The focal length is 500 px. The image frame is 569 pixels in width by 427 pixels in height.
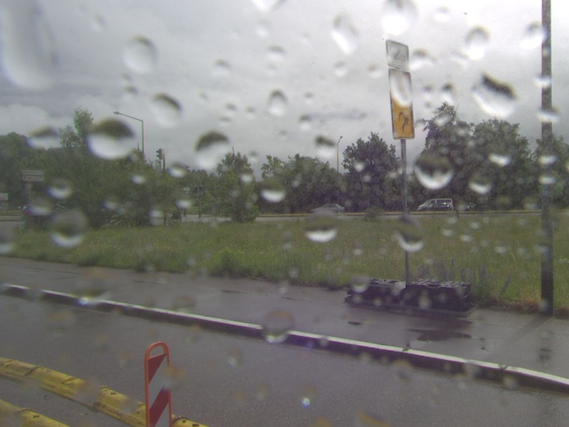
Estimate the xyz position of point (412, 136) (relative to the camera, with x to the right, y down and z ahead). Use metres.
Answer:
(1.85, -1.06, 6.99)

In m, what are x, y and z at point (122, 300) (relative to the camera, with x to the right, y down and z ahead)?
(-2.46, 1.29, 8.23)

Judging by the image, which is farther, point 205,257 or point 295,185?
point 295,185

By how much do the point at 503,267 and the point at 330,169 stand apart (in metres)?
66.9

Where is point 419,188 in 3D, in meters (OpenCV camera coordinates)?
(19.97, -3.56, 71.82)

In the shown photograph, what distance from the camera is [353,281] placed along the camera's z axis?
8214 mm

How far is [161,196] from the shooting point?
29.0 metres

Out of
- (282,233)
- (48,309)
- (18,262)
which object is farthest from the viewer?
(282,233)

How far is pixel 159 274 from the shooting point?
1062 centimetres

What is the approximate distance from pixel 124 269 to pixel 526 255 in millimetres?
9727

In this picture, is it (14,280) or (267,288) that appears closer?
(267,288)

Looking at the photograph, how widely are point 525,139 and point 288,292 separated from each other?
7066cm

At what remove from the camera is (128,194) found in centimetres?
2700

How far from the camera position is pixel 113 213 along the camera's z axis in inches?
1077

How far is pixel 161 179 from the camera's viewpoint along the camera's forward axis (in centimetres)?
2947

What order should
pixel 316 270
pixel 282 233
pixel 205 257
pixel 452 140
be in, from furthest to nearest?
pixel 452 140, pixel 282 233, pixel 205 257, pixel 316 270

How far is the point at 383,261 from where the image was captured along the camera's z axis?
10.8 metres

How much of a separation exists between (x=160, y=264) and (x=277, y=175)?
200 ft

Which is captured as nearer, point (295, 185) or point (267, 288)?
point (267, 288)

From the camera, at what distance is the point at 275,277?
930 cm

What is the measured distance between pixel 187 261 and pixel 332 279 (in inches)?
164

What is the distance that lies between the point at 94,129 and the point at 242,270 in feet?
67.4

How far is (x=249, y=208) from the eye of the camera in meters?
33.7
